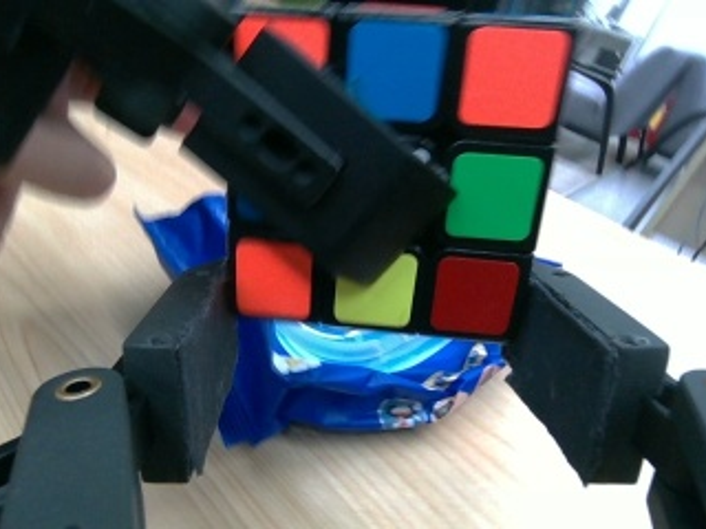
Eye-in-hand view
Q1. Work out whether the surface at [457, 285] or the surface at [354, 340] is the more distant one.
A1. Of the two, the surface at [457, 285] and the surface at [354, 340], the farther is the surface at [354, 340].

Q2. Tell me the distance from the camera to the surface at [512, 457]. Answer in cm.
A2. From the lens, the surface at [512, 457] is about 20.5cm away.

Q3. Need to know the nearer one: the surface at [559, 29] or the surface at [159, 256].
A3. Checking the surface at [559, 29] against the surface at [159, 256], the one with less depth is the surface at [559, 29].

Q4. i need the depth for the surface at [190, 426]
Answer in cm.
A4. The picture puts the surface at [190, 426] at a depth of 8.3cm.

